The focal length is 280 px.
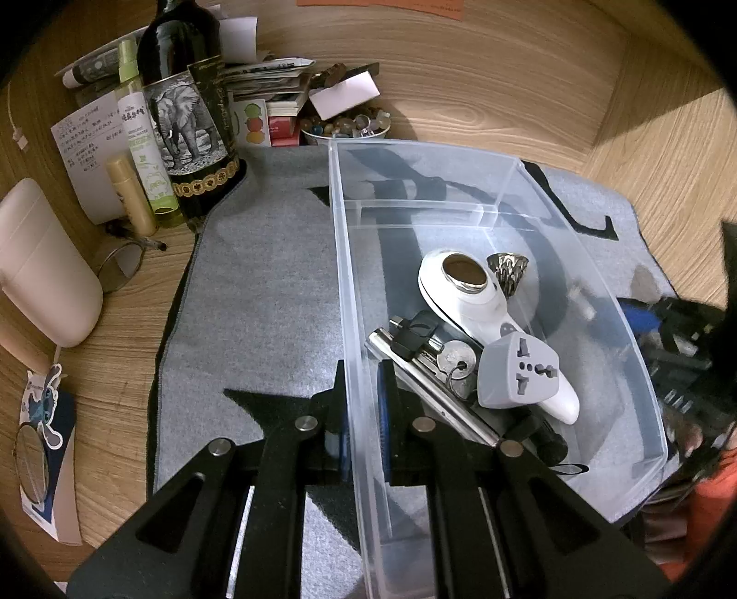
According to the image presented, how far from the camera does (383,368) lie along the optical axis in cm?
11.0

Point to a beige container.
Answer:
[41,262]

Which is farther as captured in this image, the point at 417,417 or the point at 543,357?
the point at 543,357

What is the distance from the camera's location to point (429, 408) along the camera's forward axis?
0.149m

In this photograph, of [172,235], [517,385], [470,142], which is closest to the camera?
[517,385]

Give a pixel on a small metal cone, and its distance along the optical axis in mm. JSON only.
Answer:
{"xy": [507, 269], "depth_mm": 193}

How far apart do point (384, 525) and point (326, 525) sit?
31mm

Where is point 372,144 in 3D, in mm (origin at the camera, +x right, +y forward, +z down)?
(3, 184, -111)

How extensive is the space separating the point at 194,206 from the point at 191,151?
55mm

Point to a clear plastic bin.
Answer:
(343,258)

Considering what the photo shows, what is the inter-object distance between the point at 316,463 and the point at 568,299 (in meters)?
0.183

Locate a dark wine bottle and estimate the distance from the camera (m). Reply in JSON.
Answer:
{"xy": [189, 110], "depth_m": 0.140}

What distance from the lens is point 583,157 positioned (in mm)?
383

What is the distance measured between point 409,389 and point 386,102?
0.362 metres

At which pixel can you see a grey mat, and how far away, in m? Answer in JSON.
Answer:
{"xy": [266, 285], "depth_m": 0.198}

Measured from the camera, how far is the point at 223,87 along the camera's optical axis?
153mm

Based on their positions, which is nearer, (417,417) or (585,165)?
(417,417)

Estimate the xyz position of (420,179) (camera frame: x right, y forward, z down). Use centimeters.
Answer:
(4.1, 21.3, -9.6)

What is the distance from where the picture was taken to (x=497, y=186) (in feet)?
0.716

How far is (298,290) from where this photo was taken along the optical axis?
7.75 inches

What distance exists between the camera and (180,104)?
0.132m

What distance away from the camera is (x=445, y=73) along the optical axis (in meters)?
0.287

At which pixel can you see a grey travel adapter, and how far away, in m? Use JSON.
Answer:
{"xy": [518, 371], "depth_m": 0.118}
